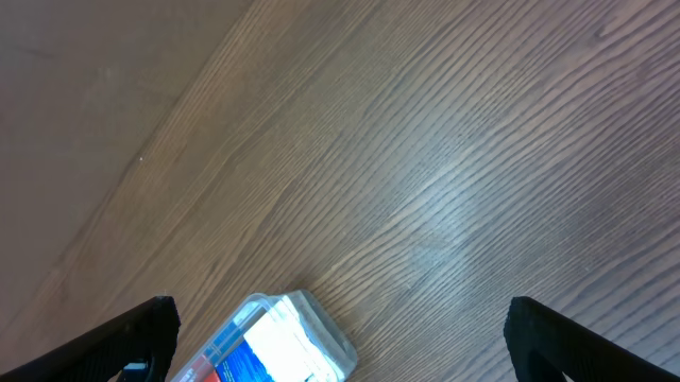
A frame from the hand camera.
(1) Report the depth value at pixel <538, 140>. (in millimeters) Format: JSON
Solution: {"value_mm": 338}
(2) Tell me how far into the scene pixel <219, 231> sits, measured from the camera. (in millimeters) Format: JSON
Solution: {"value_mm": 507}
(3) the depth at pixel <136, 156>, in millimeters? Format: JSON
Solution: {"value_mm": 596}
